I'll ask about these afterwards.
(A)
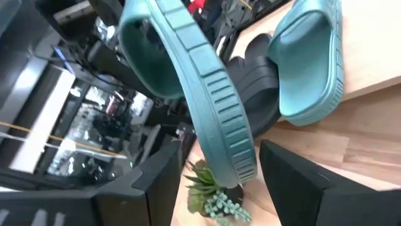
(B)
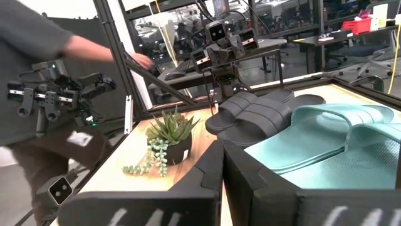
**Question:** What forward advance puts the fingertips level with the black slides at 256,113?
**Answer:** approx. 254 mm

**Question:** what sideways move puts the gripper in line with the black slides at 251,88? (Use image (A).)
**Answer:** right 68 mm

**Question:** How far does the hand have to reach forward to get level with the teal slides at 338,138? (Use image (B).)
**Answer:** approx. 164 mm

